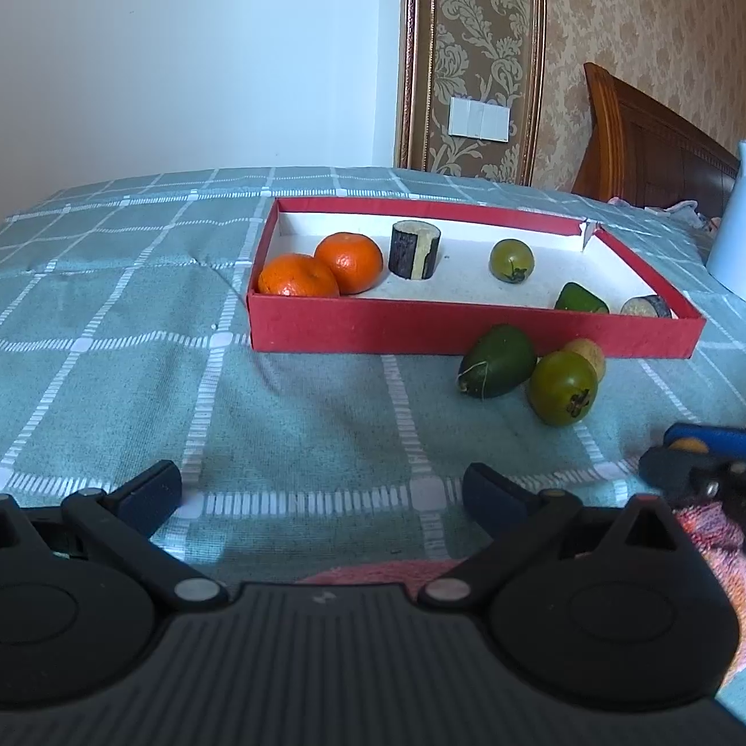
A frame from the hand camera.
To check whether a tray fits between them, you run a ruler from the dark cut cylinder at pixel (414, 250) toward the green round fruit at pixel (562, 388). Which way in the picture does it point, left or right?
right
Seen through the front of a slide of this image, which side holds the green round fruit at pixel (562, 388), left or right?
right
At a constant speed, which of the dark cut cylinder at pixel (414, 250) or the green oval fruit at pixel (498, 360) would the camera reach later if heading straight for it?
the dark cut cylinder
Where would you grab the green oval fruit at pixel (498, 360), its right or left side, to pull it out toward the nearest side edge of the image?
right
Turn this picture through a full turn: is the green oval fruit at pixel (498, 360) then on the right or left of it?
right
